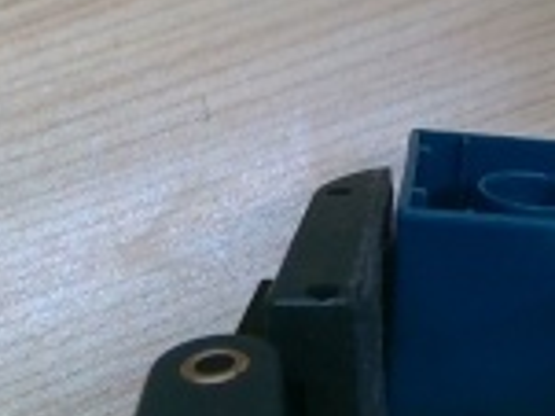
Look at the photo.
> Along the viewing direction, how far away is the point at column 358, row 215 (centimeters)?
roughly 9 centimeters
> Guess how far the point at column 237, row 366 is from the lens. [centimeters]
roughly 7 centimeters
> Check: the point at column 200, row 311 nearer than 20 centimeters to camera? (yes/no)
yes
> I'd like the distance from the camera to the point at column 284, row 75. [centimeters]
roughly 13 centimeters
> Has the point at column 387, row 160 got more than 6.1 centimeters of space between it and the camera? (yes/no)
yes
